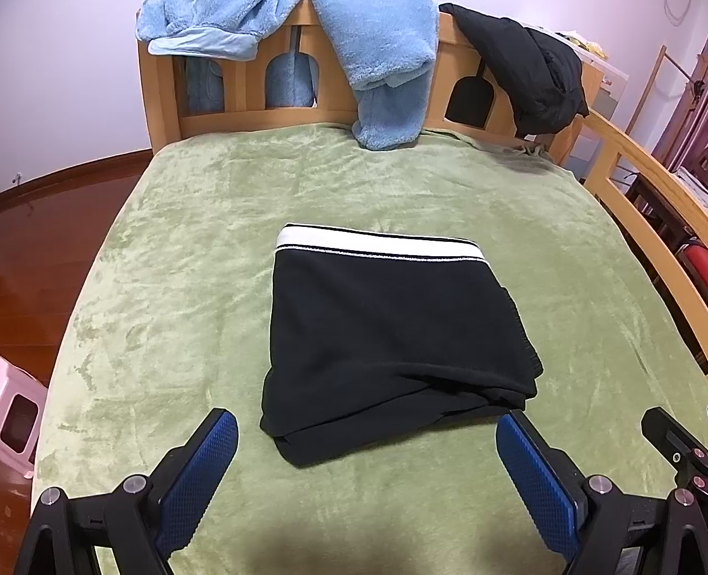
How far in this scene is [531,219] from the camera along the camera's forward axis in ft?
2.295

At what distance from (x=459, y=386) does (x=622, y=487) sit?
32.4 centimetres

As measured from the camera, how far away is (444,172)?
0.790 m

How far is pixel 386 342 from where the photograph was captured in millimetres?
376

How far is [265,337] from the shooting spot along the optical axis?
0.432m

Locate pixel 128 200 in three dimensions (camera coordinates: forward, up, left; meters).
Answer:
(0.618, 0.203, 0.501)

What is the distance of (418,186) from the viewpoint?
0.729 m

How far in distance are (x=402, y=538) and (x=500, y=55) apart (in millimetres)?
958

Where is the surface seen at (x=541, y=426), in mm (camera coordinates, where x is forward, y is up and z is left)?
(376, -183, -250)

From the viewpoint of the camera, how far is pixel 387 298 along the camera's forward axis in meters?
0.410

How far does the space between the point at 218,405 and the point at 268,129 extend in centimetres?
76.1

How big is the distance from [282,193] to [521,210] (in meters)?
0.541

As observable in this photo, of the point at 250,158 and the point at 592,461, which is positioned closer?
the point at 592,461

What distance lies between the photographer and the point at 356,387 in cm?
33.1

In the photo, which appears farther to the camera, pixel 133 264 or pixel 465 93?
pixel 465 93

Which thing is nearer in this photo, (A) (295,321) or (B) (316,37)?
(A) (295,321)

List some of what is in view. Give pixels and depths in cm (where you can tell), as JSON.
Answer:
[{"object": "wooden side rail", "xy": [672, 245]}, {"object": "wooden headboard", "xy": [240, 101], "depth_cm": 80.6}, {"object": "black jacket", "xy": [528, 68], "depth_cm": 61.7}, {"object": "green bed cover", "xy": [262, 201], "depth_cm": 63.5}]

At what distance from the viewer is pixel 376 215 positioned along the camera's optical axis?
2.082 ft
